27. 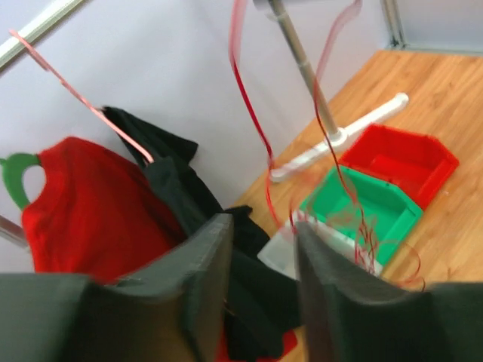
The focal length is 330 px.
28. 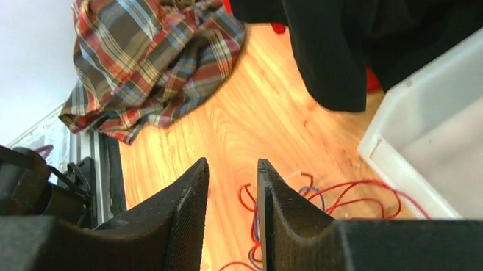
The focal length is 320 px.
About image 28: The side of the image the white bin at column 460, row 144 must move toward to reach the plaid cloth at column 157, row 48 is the left.
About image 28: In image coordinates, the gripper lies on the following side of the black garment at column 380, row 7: left.
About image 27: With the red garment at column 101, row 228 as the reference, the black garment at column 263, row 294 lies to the right in the picture.
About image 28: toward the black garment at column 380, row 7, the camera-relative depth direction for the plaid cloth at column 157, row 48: closer
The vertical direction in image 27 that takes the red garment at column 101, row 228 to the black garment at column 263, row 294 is down.
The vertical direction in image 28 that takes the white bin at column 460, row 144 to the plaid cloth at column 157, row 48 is up.
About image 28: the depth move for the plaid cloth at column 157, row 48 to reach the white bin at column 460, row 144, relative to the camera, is closer
